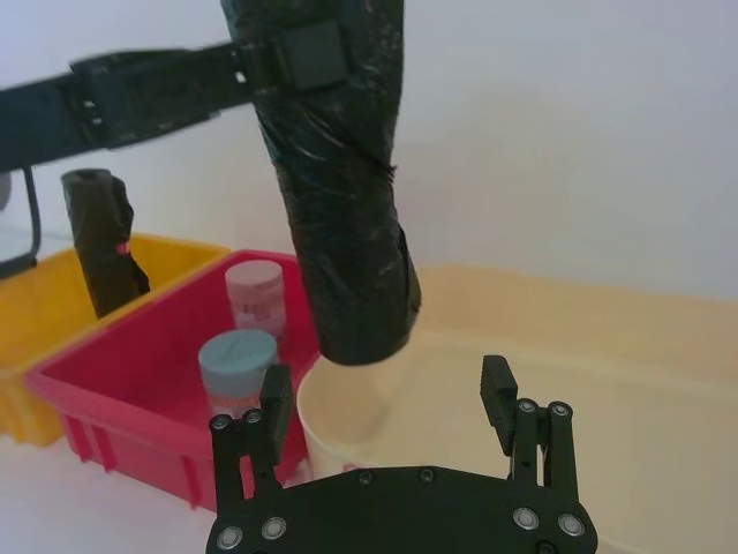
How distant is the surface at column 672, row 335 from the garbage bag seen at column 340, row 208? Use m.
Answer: About 0.354 m, straight-line.
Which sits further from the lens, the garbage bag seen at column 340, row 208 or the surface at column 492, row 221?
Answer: The surface at column 492, row 221 is the farther one.
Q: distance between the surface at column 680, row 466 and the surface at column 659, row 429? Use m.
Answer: approx 0.033 m
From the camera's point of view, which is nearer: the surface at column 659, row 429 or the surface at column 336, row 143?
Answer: The surface at column 336, row 143 is closer.
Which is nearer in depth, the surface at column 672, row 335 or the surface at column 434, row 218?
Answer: The surface at column 672, row 335 is closer to the camera.
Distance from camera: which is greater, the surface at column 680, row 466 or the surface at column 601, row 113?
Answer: The surface at column 601, row 113 is further away.
